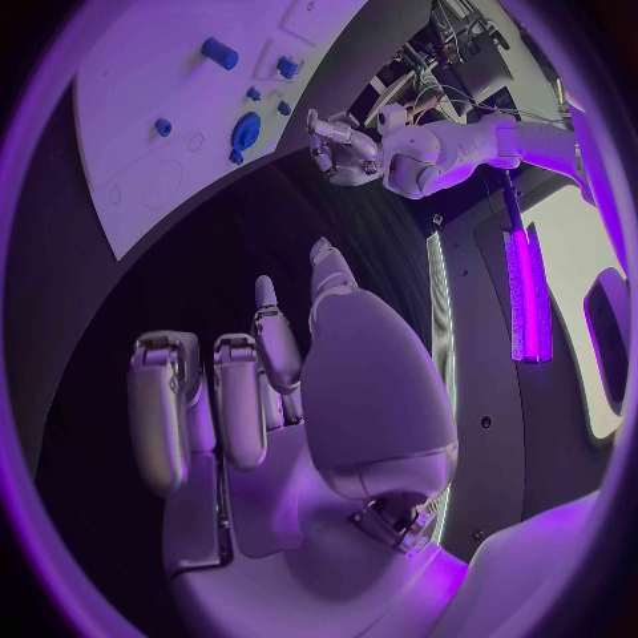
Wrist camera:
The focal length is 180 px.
Q: Camera-to-spot at (339, 209) range (cm)? Just the number.
A: 100
Q: What's the 3D distance the spot at (451, 355) to the spot at (399, 305) (cm)? Just the number.
A: 66
Q: Distance between the spot at (386, 229) and the spot at (410, 210) please
[cm] Just the number.
A: 120
Q: How far into the scene is the spot at (403, 218), counting from the camera (cm)? Just the number.
A: 179
Q: depth from camera for the spot at (467, 291)
[cm] Just the number.
A: 137
Q: Judging by depth only, is the spot at (386, 229) nearer to the viewer than the spot at (410, 210)? Yes or no?
A: yes
Q: What distance separates the spot at (451, 355) from the camera (cm)? Just the number.
A: 126
